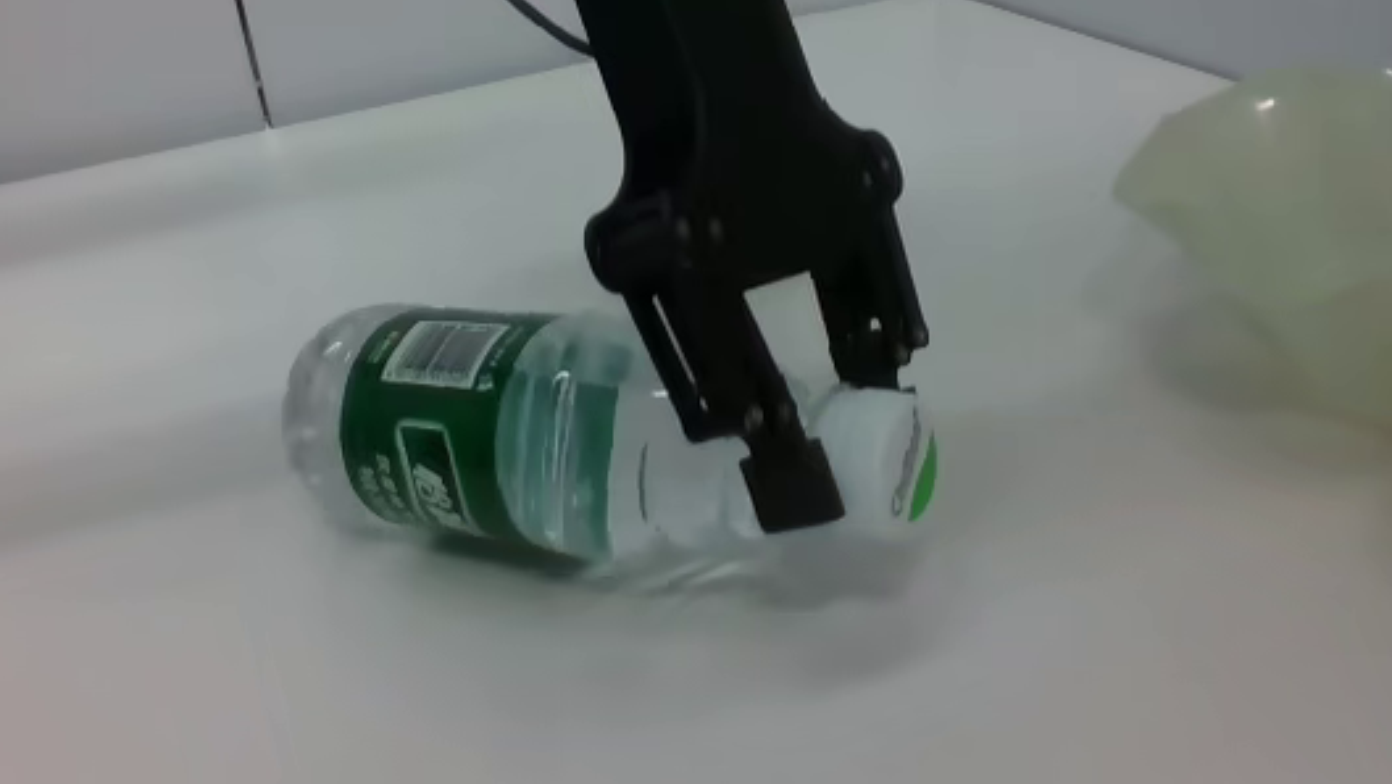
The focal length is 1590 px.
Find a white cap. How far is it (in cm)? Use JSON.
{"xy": [874, 435], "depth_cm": 34.4}
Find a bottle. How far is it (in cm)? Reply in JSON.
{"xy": [530, 432], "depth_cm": 38.2}
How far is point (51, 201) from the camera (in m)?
0.78
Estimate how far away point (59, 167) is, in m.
0.84
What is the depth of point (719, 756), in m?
0.34
